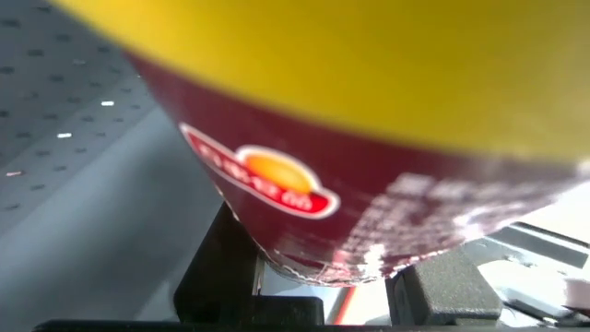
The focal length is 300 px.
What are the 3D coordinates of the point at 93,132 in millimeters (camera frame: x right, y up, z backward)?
(-209, 39, -310)

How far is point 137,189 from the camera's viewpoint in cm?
30.2

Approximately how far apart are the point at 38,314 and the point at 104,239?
2.71 inches

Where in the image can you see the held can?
(370, 184)

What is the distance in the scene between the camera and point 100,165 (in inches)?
12.47

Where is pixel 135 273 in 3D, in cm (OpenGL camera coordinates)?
(-13.4, -8.7, -25.2)

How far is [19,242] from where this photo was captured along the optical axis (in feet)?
0.87

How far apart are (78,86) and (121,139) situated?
0.07 m

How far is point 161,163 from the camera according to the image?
321mm

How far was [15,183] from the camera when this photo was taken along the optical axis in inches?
10.33

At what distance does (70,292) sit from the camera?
242 mm

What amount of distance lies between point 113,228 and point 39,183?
0.08 m

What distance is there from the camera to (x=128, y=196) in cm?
29.6

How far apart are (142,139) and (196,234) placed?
5.54 inches

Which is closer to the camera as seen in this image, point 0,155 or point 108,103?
point 0,155

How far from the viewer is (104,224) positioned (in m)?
0.28
